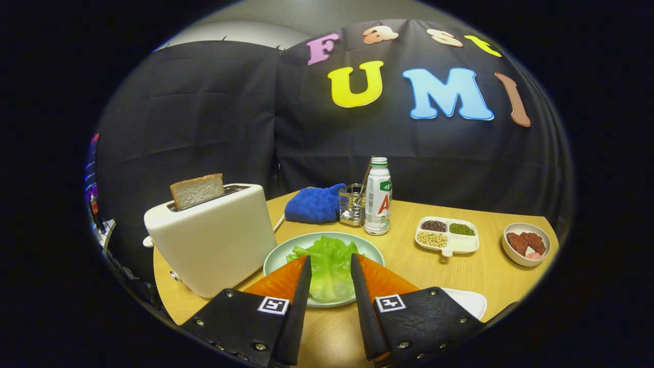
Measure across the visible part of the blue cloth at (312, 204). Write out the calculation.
Physical size ~ 15.8 cm
Edges: (285, 208), (338, 202)
Apparent size = sqrt((338 - 285)**2 + (208 - 202)**2) = 53 px
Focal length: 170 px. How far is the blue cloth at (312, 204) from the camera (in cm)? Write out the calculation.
Depth = focal length * physical size / apparent size = 170 * 15.8 / 53 = 50.7 cm
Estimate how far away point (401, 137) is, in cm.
60.0
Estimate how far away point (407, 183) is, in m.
0.627
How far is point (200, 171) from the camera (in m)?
0.697
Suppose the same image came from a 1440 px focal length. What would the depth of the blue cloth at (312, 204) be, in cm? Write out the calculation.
Depth = focal length * physical size / apparent size = 1440 * 15.8 / 53 = 429.3 cm
